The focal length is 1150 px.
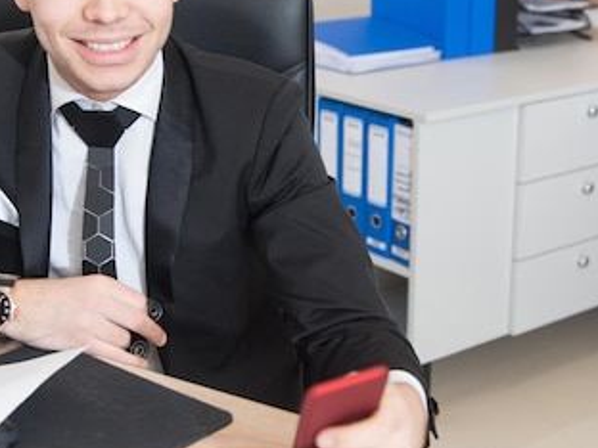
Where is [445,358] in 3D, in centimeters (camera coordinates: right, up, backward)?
(37, -34, -292)

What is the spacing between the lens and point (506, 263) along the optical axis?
2.59 meters

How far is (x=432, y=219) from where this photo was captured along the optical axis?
2430 mm

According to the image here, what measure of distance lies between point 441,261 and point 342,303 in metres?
1.27

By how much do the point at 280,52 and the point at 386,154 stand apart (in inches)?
35.9

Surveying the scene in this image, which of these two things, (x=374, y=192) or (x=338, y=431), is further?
(x=374, y=192)

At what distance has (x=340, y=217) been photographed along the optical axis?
1311mm

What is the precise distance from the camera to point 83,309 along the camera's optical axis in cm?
119

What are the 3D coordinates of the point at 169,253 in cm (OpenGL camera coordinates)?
(-15, -3, -135)

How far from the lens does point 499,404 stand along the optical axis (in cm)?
268

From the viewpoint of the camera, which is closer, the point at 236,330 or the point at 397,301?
the point at 236,330

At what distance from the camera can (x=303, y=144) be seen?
1376 millimetres

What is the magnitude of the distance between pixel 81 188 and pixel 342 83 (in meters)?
1.24

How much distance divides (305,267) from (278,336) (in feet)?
0.74

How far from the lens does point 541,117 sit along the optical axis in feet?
8.20

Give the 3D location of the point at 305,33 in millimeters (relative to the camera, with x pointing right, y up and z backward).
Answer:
(9, 262, -1564)

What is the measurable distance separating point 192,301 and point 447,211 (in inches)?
45.7

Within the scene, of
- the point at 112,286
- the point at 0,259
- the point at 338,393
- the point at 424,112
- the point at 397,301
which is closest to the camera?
the point at 338,393

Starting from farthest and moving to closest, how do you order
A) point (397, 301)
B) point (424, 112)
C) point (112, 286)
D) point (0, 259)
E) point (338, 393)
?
point (397, 301) → point (424, 112) → point (0, 259) → point (112, 286) → point (338, 393)

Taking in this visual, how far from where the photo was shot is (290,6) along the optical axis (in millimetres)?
1546

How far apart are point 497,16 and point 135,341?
177 centimetres

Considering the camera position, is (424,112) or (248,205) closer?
(248,205)

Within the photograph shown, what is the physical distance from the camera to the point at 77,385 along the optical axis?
3.56ft
